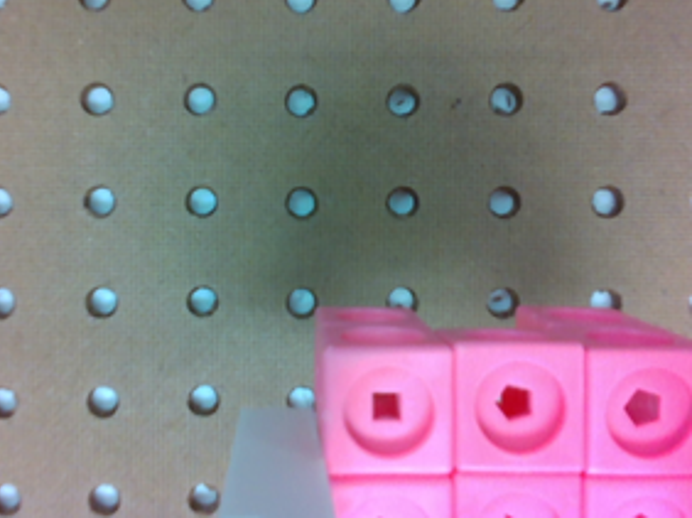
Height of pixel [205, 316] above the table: 0 millimetres
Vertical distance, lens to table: 187 millimetres
